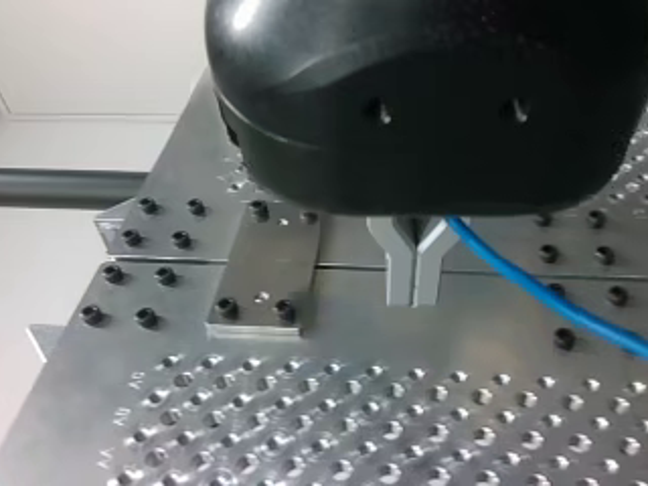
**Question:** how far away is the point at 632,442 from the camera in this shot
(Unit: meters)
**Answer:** 0.252m

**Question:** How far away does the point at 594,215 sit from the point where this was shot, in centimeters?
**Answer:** 35.4cm

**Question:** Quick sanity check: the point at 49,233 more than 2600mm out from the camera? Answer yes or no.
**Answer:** no

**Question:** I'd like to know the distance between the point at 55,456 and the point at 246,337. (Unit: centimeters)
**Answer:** 9.7cm

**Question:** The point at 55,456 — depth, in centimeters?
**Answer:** 27.5cm

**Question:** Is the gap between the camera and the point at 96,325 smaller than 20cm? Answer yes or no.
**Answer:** no

